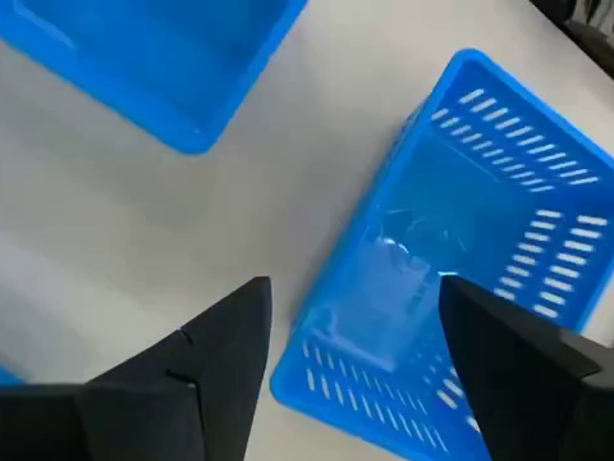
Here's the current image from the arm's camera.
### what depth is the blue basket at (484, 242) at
21.9 cm

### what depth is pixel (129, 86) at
18.4 cm

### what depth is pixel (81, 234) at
19.1 cm

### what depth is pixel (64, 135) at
18.6 cm

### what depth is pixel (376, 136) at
20.8 cm

